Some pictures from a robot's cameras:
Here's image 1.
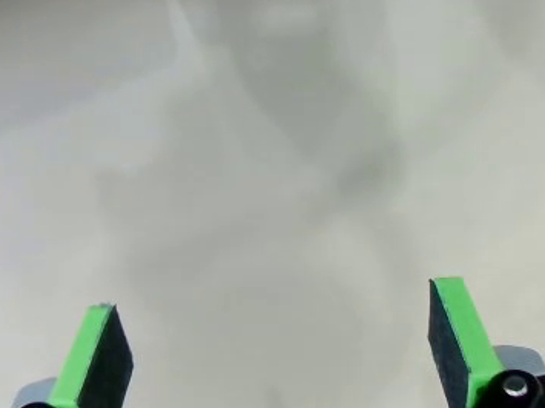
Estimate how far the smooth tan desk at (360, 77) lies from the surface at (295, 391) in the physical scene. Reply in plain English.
In the real scene, the surface at (295, 391) and the smooth tan desk at (360, 77) are separated by 195 mm, point to point.
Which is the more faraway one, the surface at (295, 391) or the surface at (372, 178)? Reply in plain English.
In this photo, of the surface at (295, 391) and the surface at (372, 178), the more distant one is the surface at (295, 391).
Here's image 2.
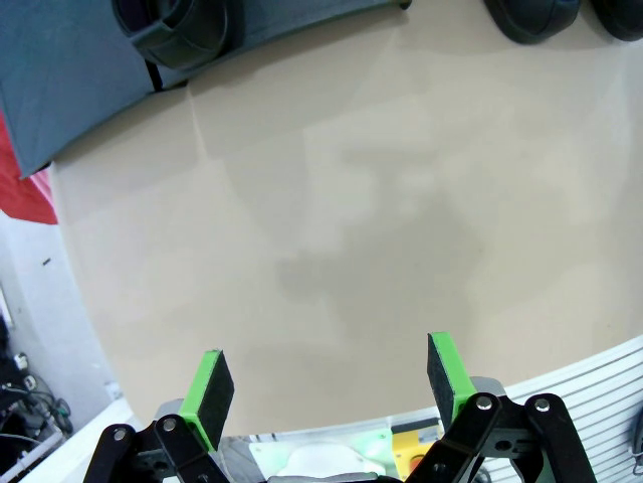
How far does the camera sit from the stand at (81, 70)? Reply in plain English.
The stand at (81, 70) lies at roughly 261 mm from the camera.
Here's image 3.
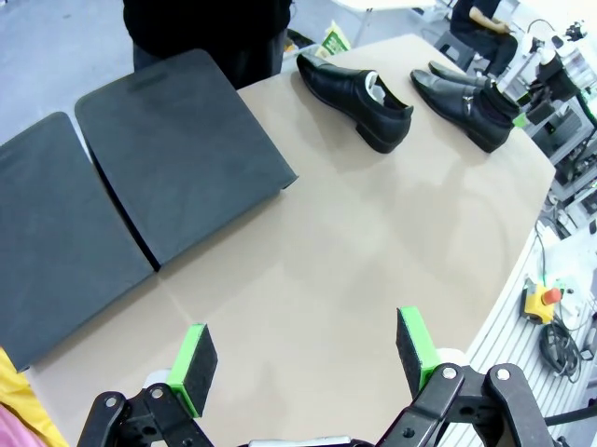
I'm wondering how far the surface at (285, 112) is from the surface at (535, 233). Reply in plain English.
The surface at (285, 112) lies at a distance from the surface at (535, 233) of about 782 mm.
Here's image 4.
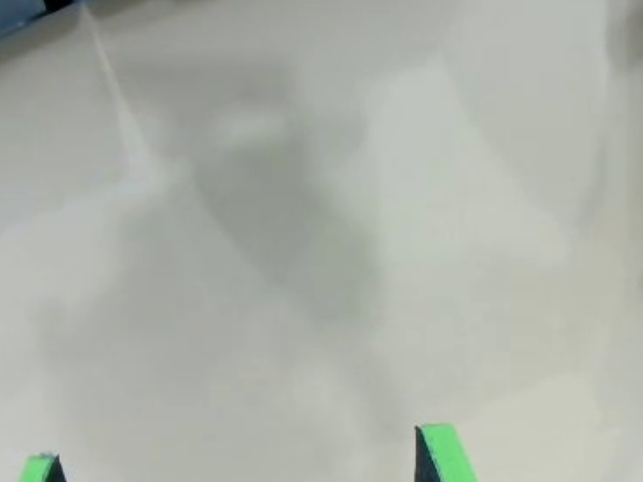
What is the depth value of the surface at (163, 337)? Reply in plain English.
The scene depth at the surface at (163, 337) is 285 mm.
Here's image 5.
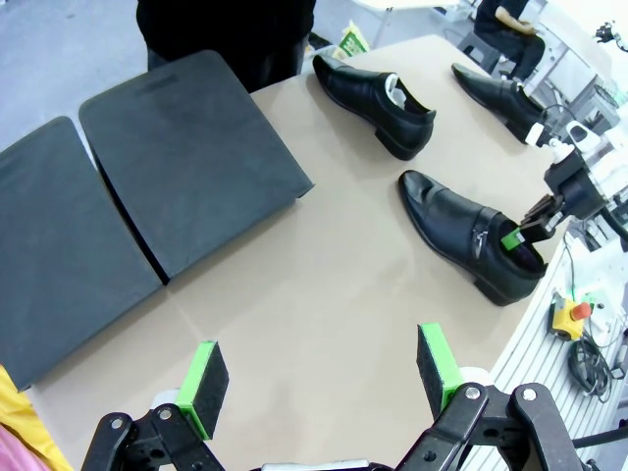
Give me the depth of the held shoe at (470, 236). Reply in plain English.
The held shoe at (470, 236) sits 483 mm from the camera.
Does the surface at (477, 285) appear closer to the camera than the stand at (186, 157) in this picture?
No.
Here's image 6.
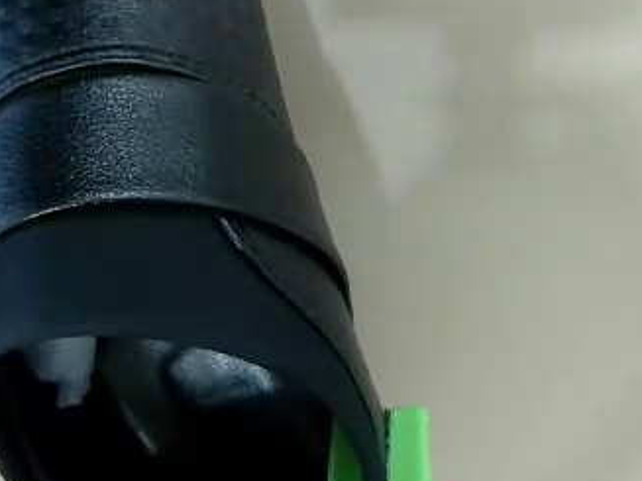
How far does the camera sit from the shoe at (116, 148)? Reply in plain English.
From the lens, the shoe at (116, 148) is about 103 mm away.
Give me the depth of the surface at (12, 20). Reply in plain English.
In this image, the depth of the surface at (12, 20) is roughly 115 mm.
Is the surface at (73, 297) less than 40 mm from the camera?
No.
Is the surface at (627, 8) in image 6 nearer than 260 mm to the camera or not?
Yes.
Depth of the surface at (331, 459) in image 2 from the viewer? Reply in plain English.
Seen from the camera, the surface at (331, 459) in image 2 lies at a depth of 499 mm.
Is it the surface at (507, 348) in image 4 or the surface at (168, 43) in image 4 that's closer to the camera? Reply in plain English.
Between the surface at (507, 348) in image 4 and the surface at (168, 43) in image 4, the lens is nearest to the surface at (168, 43) in image 4.
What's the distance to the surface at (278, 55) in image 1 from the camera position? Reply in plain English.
The surface at (278, 55) in image 1 sits 270 mm from the camera.
